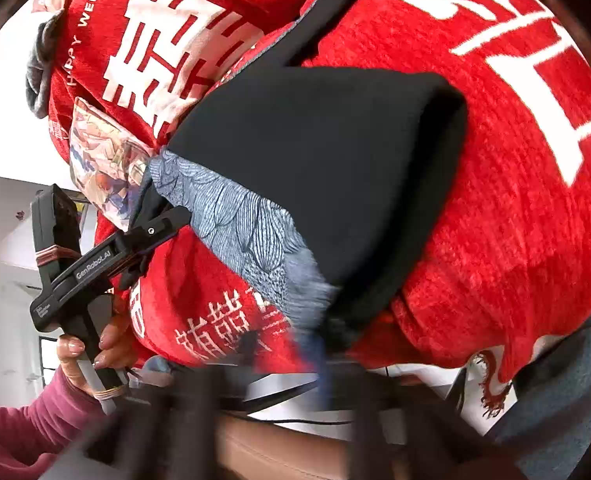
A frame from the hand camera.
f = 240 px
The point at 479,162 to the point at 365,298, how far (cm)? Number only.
7.8
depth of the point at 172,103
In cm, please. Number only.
42.6
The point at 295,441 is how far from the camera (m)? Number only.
0.164
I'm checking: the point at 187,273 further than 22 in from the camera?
No
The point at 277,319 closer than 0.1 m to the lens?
No
